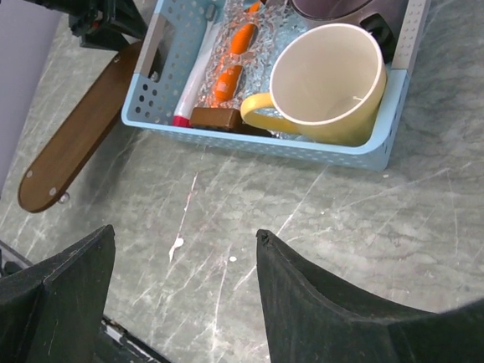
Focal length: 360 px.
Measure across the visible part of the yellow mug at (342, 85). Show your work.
Actual size: about 8.4 cm
Edges: (273, 68), (382, 95)
Apparent size = sqrt((382 - 273)^2 + (95 - 68)^2) = 112 px
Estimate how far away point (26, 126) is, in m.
0.771
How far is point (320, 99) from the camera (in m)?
0.332
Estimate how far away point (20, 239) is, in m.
0.679
